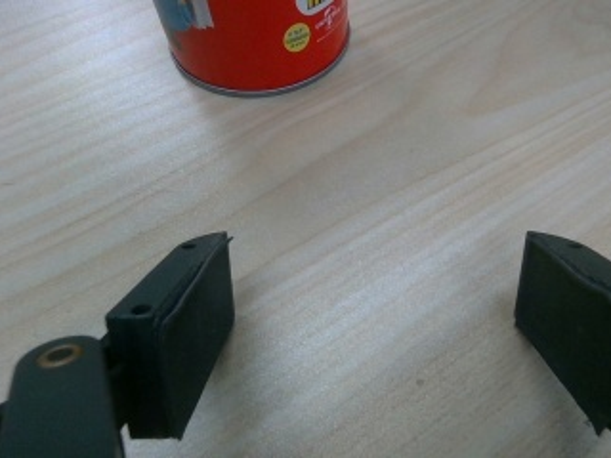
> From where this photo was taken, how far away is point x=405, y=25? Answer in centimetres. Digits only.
16.4
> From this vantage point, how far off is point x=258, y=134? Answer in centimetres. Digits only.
14.0
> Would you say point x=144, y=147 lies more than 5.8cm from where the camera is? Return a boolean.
True
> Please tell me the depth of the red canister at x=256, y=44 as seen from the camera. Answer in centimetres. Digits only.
13.0
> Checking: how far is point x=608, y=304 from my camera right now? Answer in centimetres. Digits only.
6.3
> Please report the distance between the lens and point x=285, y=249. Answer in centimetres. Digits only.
11.9
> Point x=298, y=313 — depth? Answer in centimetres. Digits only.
11.0
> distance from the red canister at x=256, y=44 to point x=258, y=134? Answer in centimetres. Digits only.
2.8
